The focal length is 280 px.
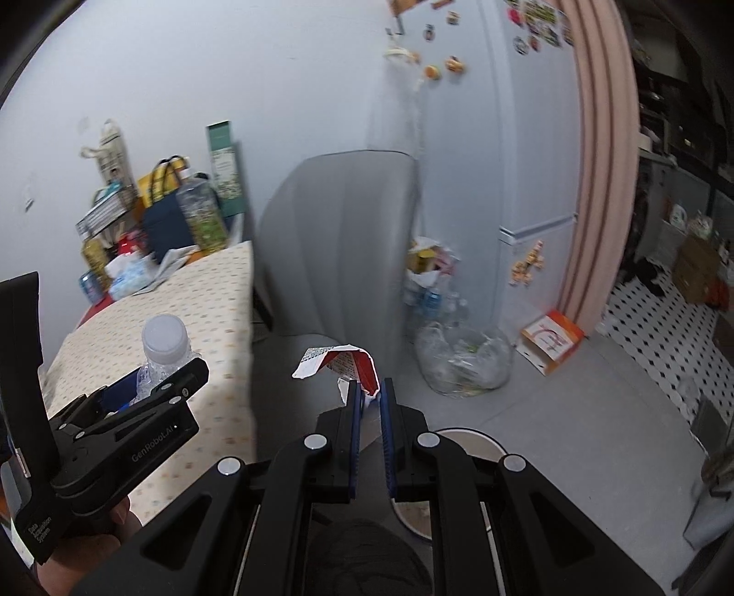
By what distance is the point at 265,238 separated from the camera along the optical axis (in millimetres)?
676

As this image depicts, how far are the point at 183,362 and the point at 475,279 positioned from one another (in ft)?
3.500

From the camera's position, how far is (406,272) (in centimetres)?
41.8

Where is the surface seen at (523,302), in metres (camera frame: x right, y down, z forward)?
(0.615, -0.047, 0.989)

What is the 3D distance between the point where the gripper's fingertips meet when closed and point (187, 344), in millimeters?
114

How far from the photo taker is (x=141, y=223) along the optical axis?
0.764m

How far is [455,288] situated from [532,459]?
0.780m

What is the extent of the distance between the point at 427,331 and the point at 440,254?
0.363m

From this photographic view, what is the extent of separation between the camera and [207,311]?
1.368 feet

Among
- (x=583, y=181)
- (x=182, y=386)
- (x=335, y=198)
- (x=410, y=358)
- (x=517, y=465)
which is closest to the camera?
(x=517, y=465)

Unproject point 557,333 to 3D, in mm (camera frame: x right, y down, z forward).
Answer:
(833, 84, 1027)

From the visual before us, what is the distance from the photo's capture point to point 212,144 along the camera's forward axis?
2.413 ft

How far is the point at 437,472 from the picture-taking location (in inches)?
2.53

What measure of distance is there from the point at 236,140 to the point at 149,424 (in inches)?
42.20

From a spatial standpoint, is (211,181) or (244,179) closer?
(211,181)

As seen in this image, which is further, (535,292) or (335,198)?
(535,292)

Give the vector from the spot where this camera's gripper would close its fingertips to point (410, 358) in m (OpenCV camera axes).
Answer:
(0.189, 0.156, 1.084)

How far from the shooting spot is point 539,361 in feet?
3.388

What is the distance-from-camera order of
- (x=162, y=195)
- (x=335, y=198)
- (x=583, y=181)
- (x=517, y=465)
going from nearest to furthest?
(x=517, y=465), (x=335, y=198), (x=162, y=195), (x=583, y=181)

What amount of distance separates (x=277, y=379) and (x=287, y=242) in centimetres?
34.4

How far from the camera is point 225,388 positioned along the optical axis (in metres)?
0.291

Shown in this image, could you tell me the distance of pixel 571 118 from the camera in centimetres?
59.8

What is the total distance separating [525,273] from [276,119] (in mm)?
1067

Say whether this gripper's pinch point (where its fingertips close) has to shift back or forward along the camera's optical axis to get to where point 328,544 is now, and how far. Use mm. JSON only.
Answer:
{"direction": "forward", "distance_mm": 166}

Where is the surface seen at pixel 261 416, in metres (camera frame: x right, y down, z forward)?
(-0.244, 0.237, 0.589)

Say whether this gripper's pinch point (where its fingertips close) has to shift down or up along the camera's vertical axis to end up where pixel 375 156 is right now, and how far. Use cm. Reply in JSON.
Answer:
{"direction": "up", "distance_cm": 34.2}

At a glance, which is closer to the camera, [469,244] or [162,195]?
[162,195]
